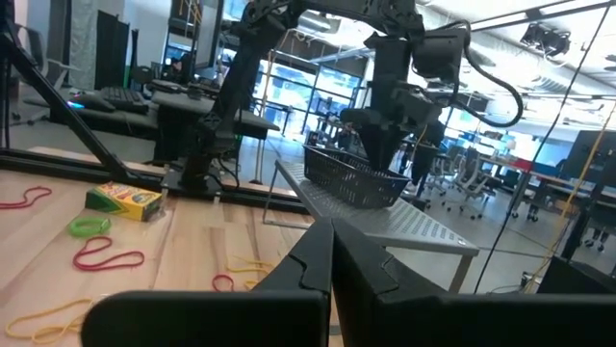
the grey metal stand at pixel (398, 226) forward offset from fingertips along the approach axis - 26.7 cm
hand lateral shift for the grey metal stand at pixel (398, 226) - 11.2 cm to the right
